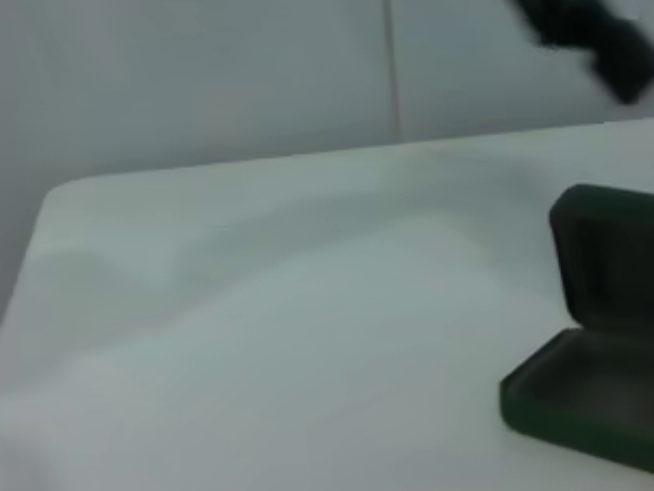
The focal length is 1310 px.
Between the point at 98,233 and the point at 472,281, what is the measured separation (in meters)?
0.205

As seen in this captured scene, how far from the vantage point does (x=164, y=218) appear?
2.341ft

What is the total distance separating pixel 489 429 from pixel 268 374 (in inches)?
3.89

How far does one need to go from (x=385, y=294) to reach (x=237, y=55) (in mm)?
236

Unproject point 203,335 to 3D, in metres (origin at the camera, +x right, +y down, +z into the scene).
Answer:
(-0.055, 0.040, 0.590)

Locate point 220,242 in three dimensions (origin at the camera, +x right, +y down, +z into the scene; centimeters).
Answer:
(-5.5, -0.2, 68.0)

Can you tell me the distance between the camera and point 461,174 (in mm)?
752

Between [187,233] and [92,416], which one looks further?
[187,233]

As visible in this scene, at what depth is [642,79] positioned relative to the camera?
0.532m

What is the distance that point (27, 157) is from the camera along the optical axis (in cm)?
80.7

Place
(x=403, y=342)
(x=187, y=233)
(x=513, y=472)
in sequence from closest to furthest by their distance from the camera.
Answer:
(x=513, y=472)
(x=403, y=342)
(x=187, y=233)

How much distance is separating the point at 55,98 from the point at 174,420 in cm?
32.7

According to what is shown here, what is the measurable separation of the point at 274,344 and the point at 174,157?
0.264 metres

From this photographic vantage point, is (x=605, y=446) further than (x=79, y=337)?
No

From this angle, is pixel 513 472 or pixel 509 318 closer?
pixel 513 472

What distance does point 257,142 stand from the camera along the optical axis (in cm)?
81.7

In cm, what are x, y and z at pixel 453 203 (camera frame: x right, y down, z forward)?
(6.9, -2.3, 71.6)

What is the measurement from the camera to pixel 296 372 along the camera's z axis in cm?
55.6

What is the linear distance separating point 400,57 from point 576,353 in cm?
31.1

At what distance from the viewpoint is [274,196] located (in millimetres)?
736

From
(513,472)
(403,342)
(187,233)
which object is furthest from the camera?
(187,233)

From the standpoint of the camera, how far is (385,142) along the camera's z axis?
82.6cm

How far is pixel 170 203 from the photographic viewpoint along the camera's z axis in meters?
0.733
